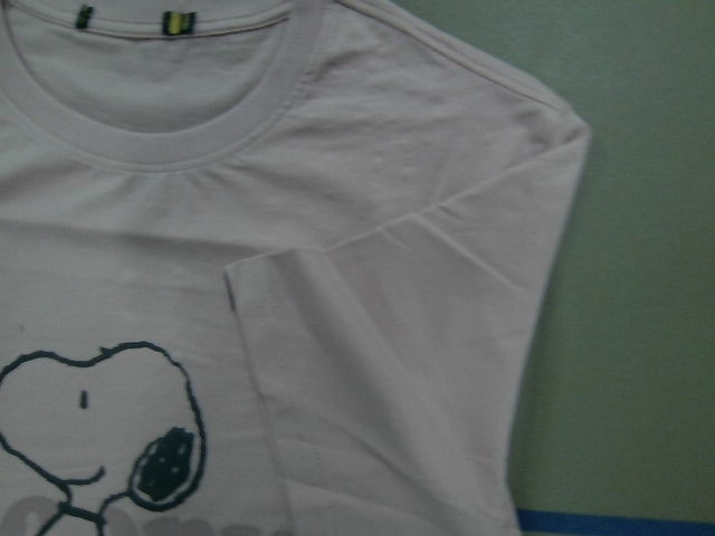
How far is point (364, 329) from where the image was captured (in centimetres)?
24.6

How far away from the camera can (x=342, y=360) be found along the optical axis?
0.803 feet

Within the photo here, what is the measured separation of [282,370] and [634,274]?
17.1 cm

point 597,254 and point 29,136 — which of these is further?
point 29,136

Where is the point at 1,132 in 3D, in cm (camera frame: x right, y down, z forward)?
(-18.5, -6.9, 26.6)

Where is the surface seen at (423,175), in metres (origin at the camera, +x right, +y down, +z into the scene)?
(0.031, -0.044, 0.250)

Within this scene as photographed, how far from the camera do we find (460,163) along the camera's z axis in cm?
24.9

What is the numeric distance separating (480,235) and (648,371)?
0.322 feet

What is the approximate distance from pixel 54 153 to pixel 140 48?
0.227ft

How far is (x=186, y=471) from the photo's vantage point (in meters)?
0.245

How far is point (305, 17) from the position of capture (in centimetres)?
25.9

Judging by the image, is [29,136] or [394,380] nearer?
[394,380]

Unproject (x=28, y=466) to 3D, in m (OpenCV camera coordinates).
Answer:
(-0.161, 0.097, 0.250)

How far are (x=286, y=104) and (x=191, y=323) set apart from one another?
118 mm

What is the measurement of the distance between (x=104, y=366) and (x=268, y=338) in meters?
0.082

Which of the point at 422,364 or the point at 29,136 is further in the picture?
the point at 29,136

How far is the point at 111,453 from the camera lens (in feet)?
0.812

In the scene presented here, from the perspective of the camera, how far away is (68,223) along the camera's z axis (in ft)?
0.851

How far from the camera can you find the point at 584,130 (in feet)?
0.810

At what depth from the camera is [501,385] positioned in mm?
240

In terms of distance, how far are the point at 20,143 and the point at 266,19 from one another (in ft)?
0.463
